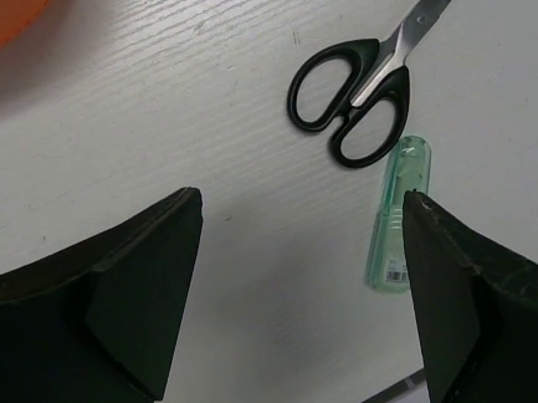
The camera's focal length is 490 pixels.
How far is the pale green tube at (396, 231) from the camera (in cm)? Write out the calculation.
Actual size ~ 8.5 cm
Opposite edges: (385, 292), (415, 137)
Apparent size = sqrt((415 - 385)**2 + (292 - 137)**2) = 158 px
Distance = focal length * actual size / apparent size = 490 * 8.5 / 158 = 26.4 cm
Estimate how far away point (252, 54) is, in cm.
24.8
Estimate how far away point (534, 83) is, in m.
0.281
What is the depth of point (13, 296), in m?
0.066
